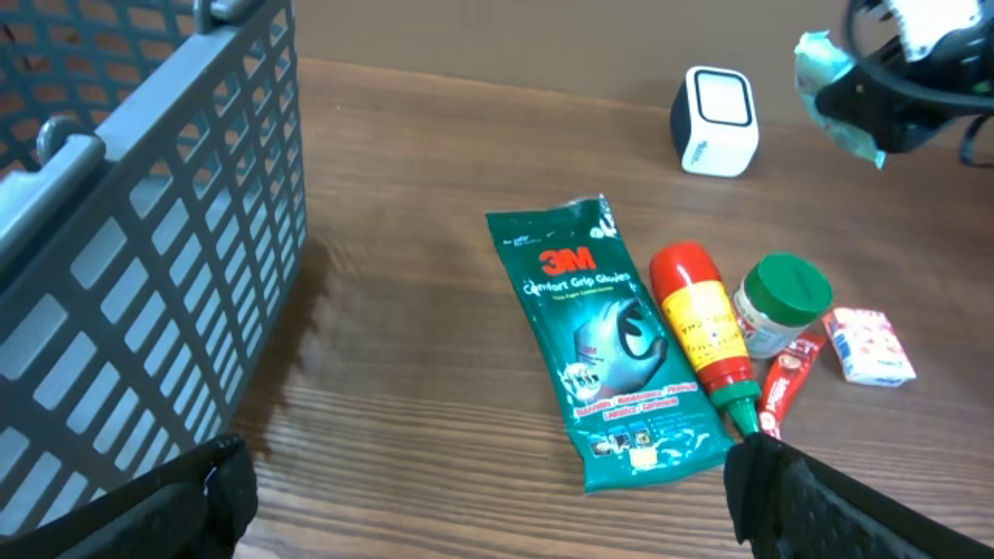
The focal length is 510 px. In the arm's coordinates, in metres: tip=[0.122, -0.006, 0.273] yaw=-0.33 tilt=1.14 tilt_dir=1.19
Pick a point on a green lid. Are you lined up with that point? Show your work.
Green lid: at (788, 289)
Where the gripper would land, going straight down: below the picture
Error right in the picture ≈ 0.272 m
Error up in the picture ≈ 0.230 m
Picture right, in the arm's axes = (cos(yaw), sin(yaw)) = (cos(-0.33), sin(-0.33)) = (0.946, -0.324)
Picture up, in the arm's axes = (-sin(yaw), cos(yaw)) = (0.324, 0.946)
Move = error right × picture right + error up × picture up = 0.272 × (0.946, -0.324) + 0.230 × (0.324, 0.946) = (0.332, 0.129) m
Target = tip + move = (0.122, -0.006) + (0.332, 0.129) = (0.454, 0.123) m
Length of the move = √(0.332² + 0.129²) = 0.356 m
Lined up (within 0.02 m)? 0.356 ≥ 0.02, so no
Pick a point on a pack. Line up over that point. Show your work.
Pack: at (646, 432)
Where the gripper would land, going straight down: below the picture
Error right in the picture ≈ 0.149 m
Error up in the picture ≈ 0.121 m
Picture right, in the arm's axes = (cos(yaw), sin(yaw)) = (cos(-0.33), sin(-0.33)) = (0.946, -0.324)
Picture up, in the arm's axes = (-sin(yaw), cos(yaw)) = (0.324, 0.946)
Move = error right × picture right + error up × picture up = 0.149 × (0.946, -0.324) + 0.121 × (0.324, 0.946) = (0.180, 0.066) m
Target = tip + move = (0.122, -0.006) + (0.180, 0.066) = (0.302, 0.060) m
Length of the move = √(0.180² + 0.066²) = 0.192 m
Lined up before moving (within 0.02 m)? 0.192 ≥ 0.02, so no
